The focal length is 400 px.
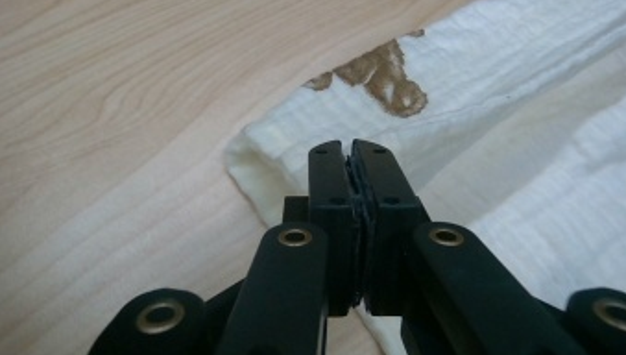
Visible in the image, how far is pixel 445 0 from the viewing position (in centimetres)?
22.7

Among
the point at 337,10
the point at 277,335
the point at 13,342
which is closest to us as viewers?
the point at 277,335

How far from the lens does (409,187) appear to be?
0.09 meters

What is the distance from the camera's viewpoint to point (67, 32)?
197 mm

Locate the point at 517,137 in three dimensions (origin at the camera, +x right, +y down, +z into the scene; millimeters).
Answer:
(97, -19, 187)

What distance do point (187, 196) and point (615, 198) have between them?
0.19 metres

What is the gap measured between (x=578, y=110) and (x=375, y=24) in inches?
4.39

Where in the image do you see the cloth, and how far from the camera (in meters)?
(517,80), 0.197 meters

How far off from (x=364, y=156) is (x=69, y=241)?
11.9 cm

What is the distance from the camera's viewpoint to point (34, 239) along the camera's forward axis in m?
0.15

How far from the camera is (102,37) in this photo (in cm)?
19.6

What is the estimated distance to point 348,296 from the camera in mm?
84

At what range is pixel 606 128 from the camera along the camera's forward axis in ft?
0.64

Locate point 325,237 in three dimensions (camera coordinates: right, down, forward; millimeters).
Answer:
(2, 11, 76)

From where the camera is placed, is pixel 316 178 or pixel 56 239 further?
pixel 56 239

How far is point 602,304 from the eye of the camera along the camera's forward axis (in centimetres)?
6.0

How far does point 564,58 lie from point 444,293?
20.0 centimetres

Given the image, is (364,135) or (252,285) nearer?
(252,285)
